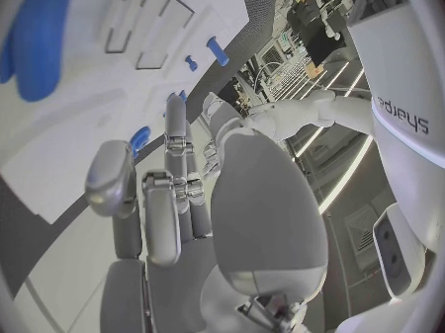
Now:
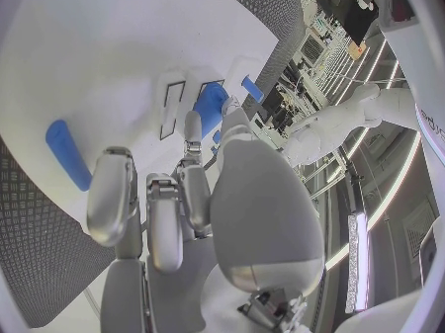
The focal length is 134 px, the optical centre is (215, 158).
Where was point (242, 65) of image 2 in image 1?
[213, 20]
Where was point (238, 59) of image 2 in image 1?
[210, 11]
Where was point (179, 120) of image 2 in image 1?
[136, 35]
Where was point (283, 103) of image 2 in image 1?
[239, 100]
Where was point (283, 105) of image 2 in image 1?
[239, 102]
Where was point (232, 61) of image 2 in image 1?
[204, 8]
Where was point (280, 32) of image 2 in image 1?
[252, 13]
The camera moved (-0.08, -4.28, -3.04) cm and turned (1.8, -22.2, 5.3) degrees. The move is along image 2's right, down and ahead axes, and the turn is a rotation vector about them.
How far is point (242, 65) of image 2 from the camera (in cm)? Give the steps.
In image 1: (213, 20)
Lens distortion: too large to triangulate
Estimated depth ≈ 18.7 cm
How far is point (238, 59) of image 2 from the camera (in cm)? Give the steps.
In image 1: (210, 11)
Lens distortion: too large to triangulate
Estimated depth ≈ 16.7 cm
